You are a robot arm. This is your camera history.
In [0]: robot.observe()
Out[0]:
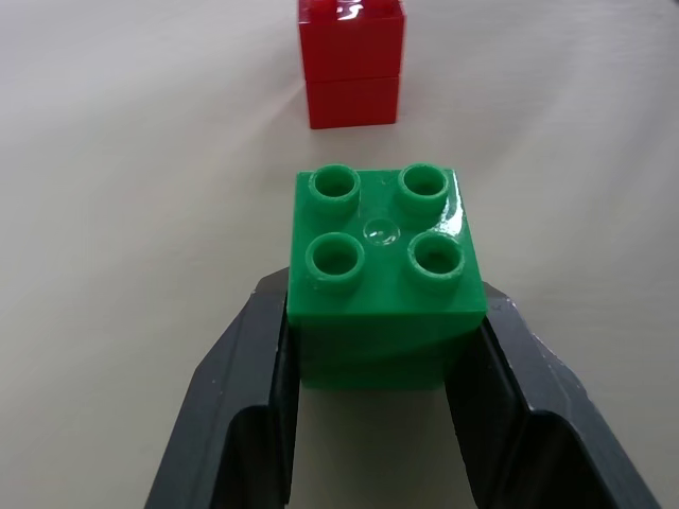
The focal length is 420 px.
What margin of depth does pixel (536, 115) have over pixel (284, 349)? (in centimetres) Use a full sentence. How much farther pixel (536, 115) is than pixel (284, 349) from the camera: 8.1 cm.
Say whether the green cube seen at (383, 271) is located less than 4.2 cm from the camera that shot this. no
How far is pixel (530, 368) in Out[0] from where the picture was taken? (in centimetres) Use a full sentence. Pixel (530, 368) in Out[0] is at a depth of 6.2 cm.
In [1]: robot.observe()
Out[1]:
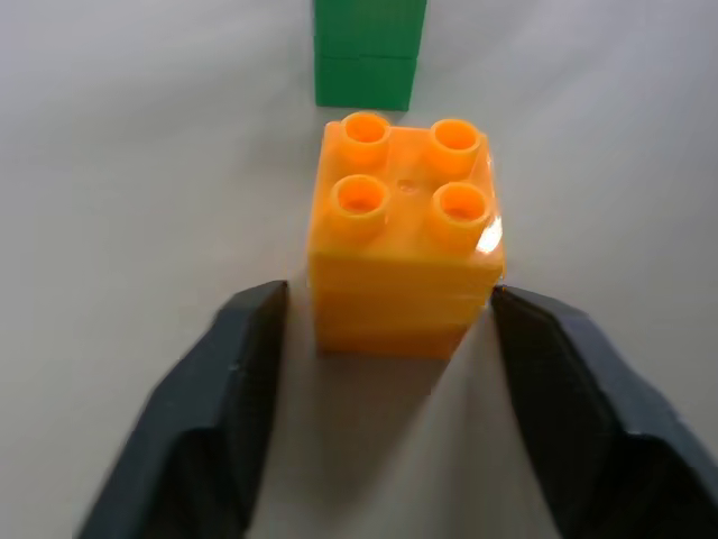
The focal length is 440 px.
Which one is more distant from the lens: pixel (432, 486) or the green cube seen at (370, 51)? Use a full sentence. Depth comparison of pixel (432, 486) and the green cube seen at (370, 51): the farther is the green cube seen at (370, 51).
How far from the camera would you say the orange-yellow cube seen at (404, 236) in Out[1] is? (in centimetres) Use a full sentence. Along the camera's viewing axis, the orange-yellow cube seen at (404, 236) in Out[1] is 7.5 cm out.
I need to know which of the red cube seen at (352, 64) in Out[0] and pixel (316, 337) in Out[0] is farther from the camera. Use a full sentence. Of the red cube seen at (352, 64) in Out[0] and pixel (316, 337) in Out[0], the more remote from the camera is the red cube seen at (352, 64) in Out[0].
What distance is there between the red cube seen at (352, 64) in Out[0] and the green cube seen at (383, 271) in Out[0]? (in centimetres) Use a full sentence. The distance of the red cube seen at (352, 64) in Out[0] from the green cube seen at (383, 271) in Out[0] is about 8.9 cm.
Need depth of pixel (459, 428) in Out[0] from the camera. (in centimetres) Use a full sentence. Along the camera's viewing axis, pixel (459, 428) in Out[0] is 7.6 cm out.
